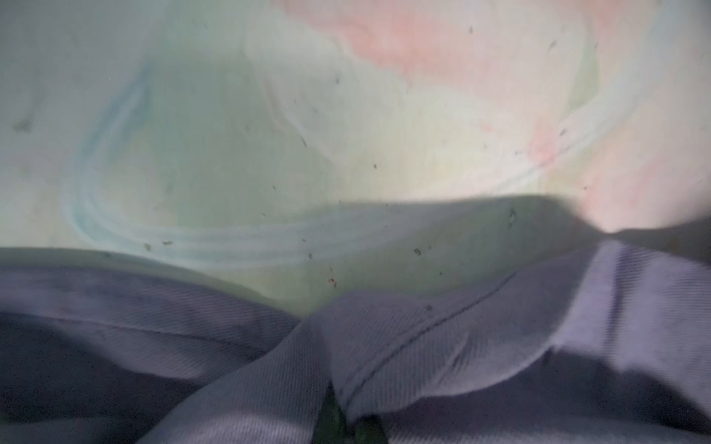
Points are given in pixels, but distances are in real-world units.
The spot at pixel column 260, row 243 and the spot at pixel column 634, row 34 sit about 186 mm from each other.
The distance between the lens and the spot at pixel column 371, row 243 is 116 mm.
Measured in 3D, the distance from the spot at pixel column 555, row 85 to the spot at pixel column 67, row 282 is 225 mm.
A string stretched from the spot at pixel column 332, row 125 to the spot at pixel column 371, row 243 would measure 52 mm.
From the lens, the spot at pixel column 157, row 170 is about 106 mm away.
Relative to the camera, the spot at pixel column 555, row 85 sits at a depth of 110 mm.
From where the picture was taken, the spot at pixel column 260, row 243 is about 113 mm away.
